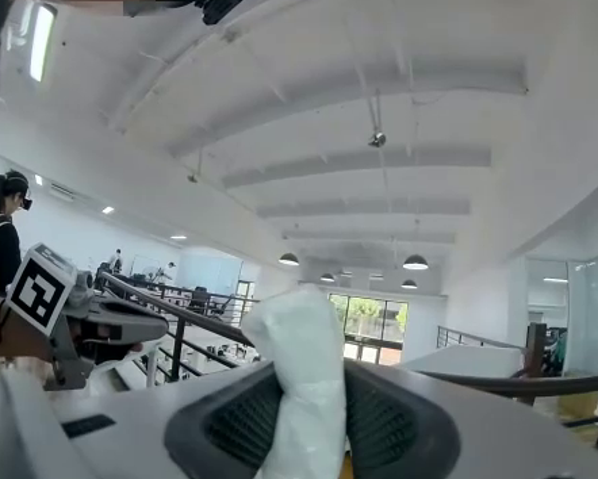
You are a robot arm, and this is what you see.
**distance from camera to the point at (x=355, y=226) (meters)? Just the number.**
5.48

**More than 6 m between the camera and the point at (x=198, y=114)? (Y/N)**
N.

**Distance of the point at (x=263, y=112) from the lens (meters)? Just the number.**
2.56

